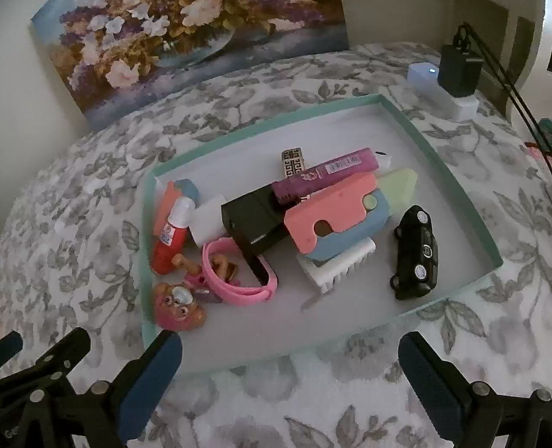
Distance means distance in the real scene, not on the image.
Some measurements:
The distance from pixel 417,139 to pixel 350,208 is 13.8 centimetres.
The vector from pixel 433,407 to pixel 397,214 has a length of 17.4 centimetres.
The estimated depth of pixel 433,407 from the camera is 6.2 centimetres.
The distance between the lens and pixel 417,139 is 22.9 centimetres.
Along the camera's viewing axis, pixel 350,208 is 16.7 centimetres out.
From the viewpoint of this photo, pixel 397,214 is 21.2 centimetres away.
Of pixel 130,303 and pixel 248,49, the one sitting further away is pixel 248,49.
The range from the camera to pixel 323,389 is 15.9 centimetres.
